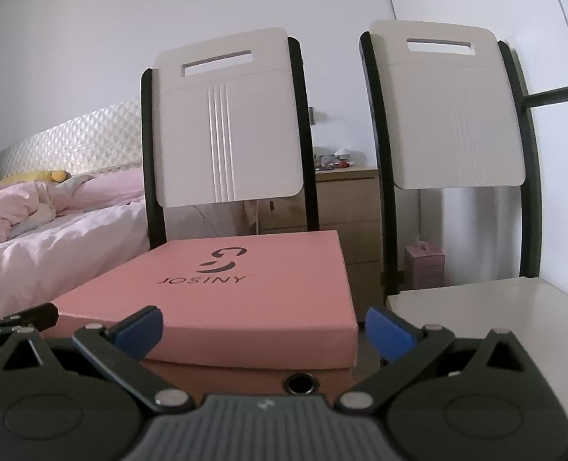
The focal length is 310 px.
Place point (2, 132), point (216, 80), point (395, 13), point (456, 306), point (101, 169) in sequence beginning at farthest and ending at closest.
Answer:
point (2, 132), point (101, 169), point (395, 13), point (216, 80), point (456, 306)

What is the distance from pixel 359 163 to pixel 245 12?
0.943m

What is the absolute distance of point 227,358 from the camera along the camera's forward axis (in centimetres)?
21.1

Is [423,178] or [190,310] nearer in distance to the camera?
[190,310]

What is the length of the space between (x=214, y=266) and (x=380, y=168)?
329mm

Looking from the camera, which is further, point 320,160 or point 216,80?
point 320,160

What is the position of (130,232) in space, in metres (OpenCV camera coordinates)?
(-0.300, 0.003, 0.561)

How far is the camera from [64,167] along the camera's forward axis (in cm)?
142.4

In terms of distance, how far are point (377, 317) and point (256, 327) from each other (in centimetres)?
11.0

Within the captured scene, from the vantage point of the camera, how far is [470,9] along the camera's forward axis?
0.559 meters

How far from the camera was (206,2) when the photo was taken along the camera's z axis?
127.5 cm

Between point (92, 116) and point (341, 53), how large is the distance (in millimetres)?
1311

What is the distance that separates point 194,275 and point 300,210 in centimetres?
71.5

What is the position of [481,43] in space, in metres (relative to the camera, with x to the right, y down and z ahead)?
(0.412, -0.382, 0.460)

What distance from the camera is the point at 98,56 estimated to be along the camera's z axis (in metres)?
1.381

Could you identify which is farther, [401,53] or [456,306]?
[401,53]

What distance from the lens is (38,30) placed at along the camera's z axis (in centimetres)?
136.5

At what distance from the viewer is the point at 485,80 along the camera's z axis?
468 mm

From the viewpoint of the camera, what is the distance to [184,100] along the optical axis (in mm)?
563

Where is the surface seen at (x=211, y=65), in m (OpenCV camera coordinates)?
(-0.142, -0.337, 0.562)

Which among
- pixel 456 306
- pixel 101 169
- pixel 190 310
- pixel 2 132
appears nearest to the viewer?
pixel 190 310

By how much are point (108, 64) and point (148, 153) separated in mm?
1332

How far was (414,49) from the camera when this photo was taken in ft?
1.617
